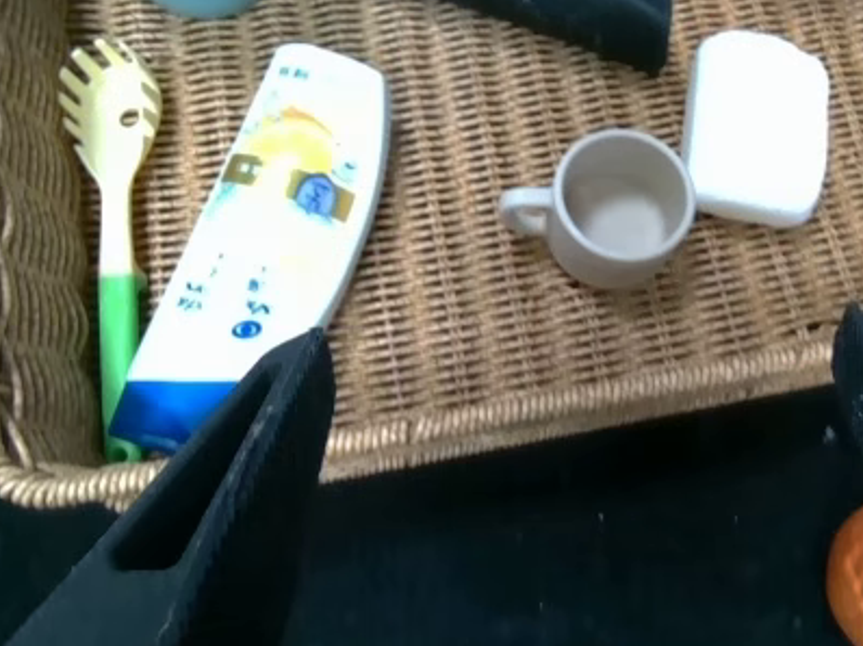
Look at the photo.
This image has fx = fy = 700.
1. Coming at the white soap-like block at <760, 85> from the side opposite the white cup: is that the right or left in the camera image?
right
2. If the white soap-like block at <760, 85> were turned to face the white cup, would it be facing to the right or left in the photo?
left
